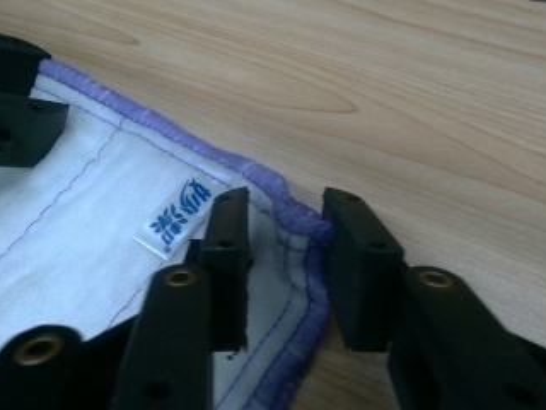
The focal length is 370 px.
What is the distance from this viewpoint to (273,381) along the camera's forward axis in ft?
0.30

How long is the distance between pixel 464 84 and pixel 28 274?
0.15 meters

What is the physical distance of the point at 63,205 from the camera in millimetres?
106

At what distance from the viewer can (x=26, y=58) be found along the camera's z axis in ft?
0.43

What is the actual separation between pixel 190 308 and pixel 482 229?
9.3cm

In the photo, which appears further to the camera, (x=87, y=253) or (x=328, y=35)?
(x=328, y=35)

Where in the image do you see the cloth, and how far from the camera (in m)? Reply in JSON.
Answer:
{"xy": [41, 257], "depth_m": 0.096}

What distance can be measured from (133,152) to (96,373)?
7.0 cm

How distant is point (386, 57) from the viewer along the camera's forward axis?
146 millimetres

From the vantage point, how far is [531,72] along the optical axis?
0.14m

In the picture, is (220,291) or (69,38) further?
(69,38)

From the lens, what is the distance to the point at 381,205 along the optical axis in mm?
120

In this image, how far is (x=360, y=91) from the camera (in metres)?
0.14

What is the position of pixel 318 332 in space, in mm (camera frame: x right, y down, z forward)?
(11, 32, 96)

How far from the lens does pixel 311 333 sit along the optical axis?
0.10m

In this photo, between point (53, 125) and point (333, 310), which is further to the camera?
point (53, 125)

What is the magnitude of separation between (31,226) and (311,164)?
8.9 centimetres

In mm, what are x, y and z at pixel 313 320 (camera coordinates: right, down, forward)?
(10, 28, 90)
